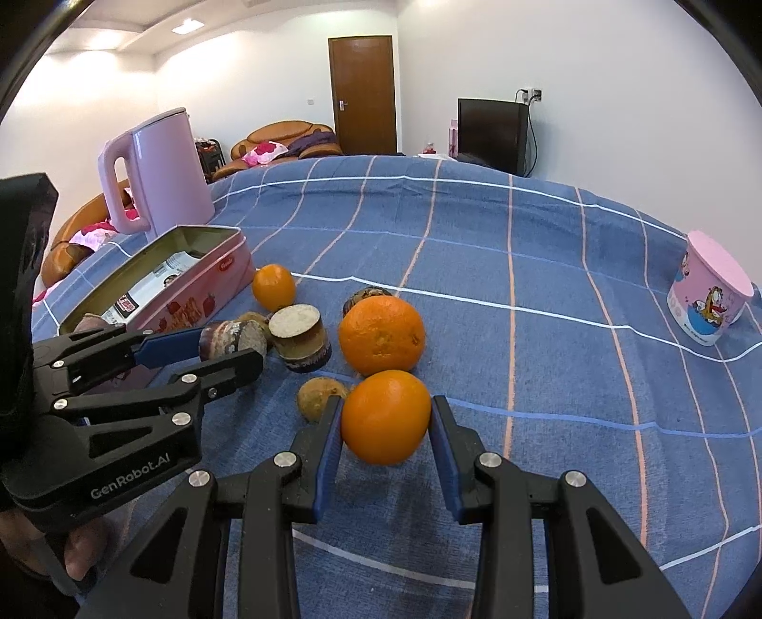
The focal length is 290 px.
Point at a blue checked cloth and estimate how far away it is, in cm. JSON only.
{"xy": [556, 349], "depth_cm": 17.4}
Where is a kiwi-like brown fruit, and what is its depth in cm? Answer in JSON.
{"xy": [315, 392], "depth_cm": 14.0}
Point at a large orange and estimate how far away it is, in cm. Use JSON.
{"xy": [387, 411], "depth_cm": 10.2}
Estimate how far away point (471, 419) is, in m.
0.143
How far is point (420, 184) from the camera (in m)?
0.313
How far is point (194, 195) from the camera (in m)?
0.364
